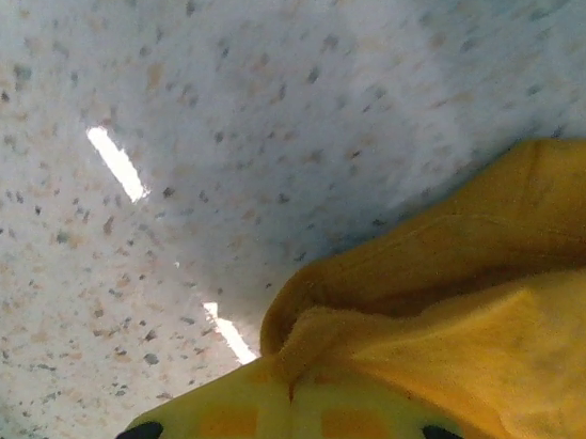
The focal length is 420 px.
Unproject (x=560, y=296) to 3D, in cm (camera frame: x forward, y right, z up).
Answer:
(8.9, 5.7, -1.7)

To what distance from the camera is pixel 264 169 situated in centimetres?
9.4

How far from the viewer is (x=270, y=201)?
9.6 cm

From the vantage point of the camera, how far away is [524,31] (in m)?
0.086

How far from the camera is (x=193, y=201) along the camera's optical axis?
0.096m

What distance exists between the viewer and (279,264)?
0.101 metres

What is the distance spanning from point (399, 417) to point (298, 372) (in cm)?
2.2

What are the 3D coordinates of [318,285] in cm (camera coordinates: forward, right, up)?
(9.6, 0.6, -1.5)

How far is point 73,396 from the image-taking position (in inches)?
4.44

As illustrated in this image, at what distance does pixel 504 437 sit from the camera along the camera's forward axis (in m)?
0.107

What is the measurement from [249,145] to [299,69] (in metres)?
0.019

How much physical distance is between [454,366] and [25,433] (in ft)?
0.393

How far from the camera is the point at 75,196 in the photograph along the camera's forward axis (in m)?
0.095

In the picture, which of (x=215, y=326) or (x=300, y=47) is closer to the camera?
(x=300, y=47)

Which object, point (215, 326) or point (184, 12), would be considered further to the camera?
point (215, 326)

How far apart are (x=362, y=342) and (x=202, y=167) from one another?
0.169 feet

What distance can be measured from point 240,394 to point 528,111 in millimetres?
84

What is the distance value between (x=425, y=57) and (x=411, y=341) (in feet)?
0.195

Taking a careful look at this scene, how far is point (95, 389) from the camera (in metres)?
0.112

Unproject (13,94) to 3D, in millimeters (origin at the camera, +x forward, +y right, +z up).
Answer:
(87, -60, 27)
